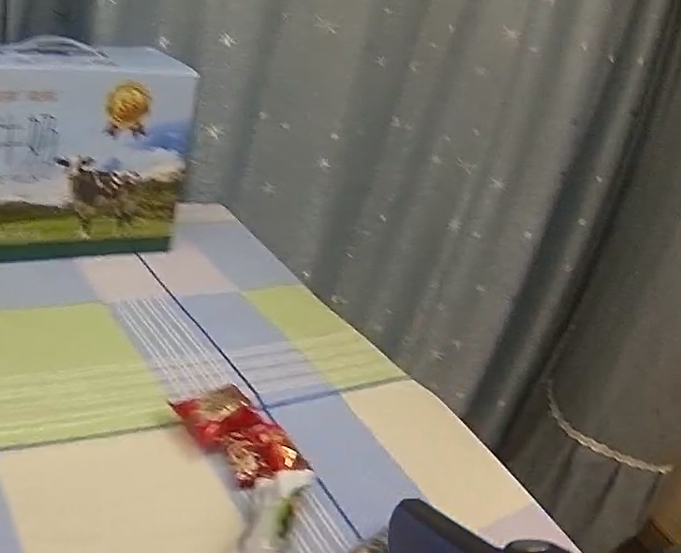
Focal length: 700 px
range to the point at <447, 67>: 118.0 cm.
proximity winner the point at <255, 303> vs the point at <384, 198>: The point at <255, 303>.
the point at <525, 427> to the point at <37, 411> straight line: 135.2 cm.
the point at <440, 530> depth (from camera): 11.3 cm.
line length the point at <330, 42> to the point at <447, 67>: 29.6 cm.
